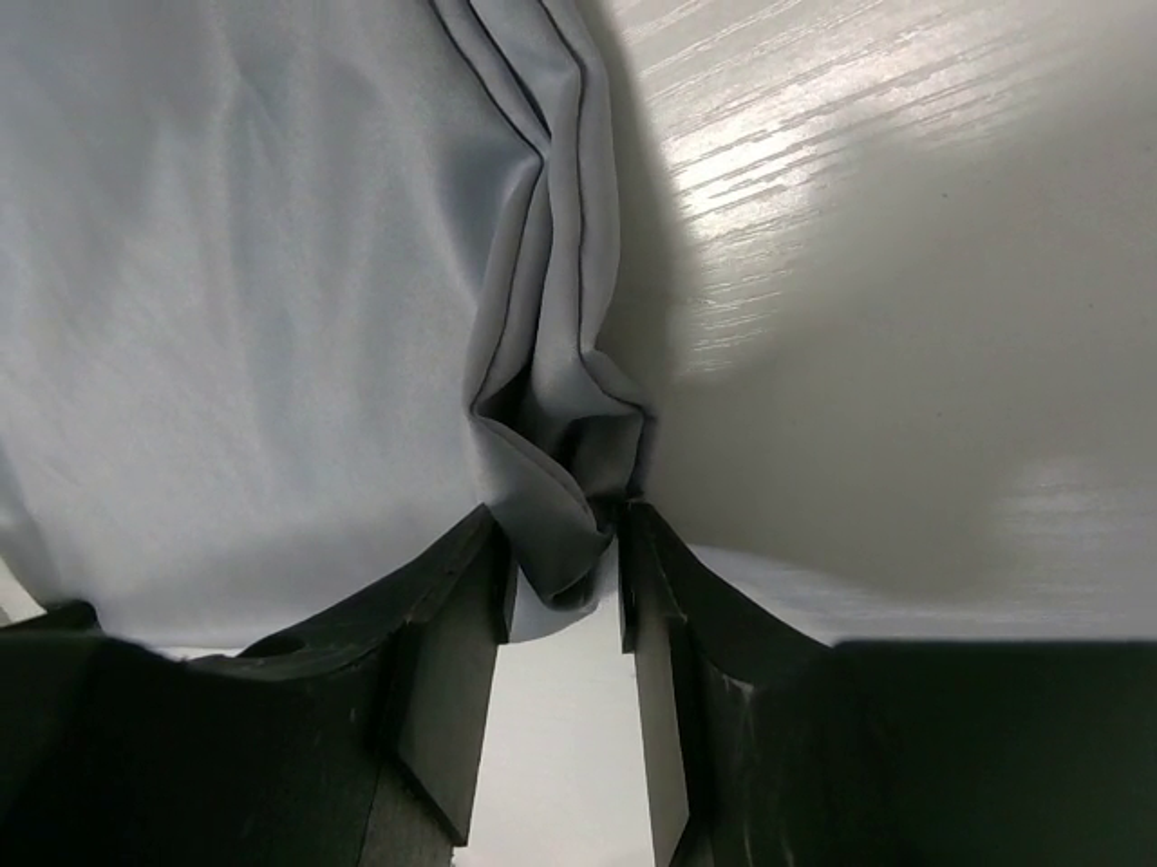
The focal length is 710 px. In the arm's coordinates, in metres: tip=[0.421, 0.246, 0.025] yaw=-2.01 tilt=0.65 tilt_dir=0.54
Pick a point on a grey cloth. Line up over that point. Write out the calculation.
Grey cloth: pixel (311, 233)
Spot straight below the gripper: (566, 519)
Gap right in the picture ≈ -0.073 m
Gap up in the picture ≈ 0.049 m
Picture right, in the arm's axes = (cos(yaw), sin(yaw)) = (cos(-2.01), sin(-2.01)) = (-0.425, -0.905)
Picture up, in the arm's axes = (-sin(yaw), cos(yaw)) = (0.905, -0.425)
Move = gap right · picture right + gap up · picture up = -0.073 · (-0.425, -0.905) + 0.049 · (0.905, -0.425) = (0.075, 0.045) m
New position = tip + move = (0.421, 0.246) + (0.075, 0.045) = (0.496, 0.291) m
Length of the move = √(0.075² + 0.045²) = 0.087 m
Lined up already (within 0.02 m)? 0.087 ≥ 0.02, so no
